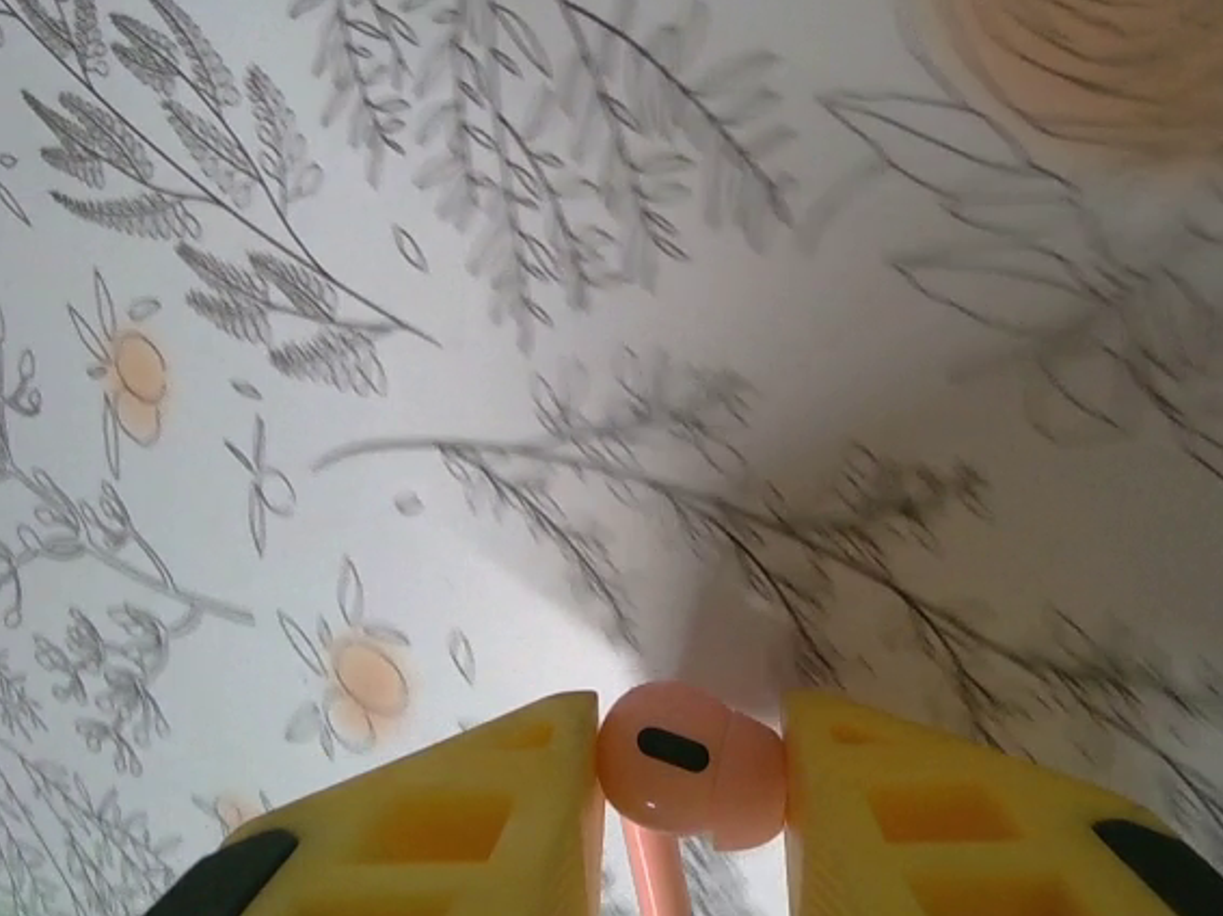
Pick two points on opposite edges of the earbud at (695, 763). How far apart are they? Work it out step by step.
Real size ~ 1.4 cm
Edge pixels: (674, 834), (715, 699)
Size in the image = sqrt((715 - 674)**2 + (834 - 699)**2) = 141 px
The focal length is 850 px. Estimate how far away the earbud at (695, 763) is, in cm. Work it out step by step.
Depth = focal length * real size / size in the image = 850 * 1.4 / 141 = 8.4 cm
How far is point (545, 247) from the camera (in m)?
0.097
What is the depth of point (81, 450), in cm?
13.6
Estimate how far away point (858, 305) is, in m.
0.086
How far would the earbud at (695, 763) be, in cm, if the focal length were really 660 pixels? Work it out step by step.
Depth = focal length * real size / size in the image = 660 * 1.4 / 141 = 6.6 cm
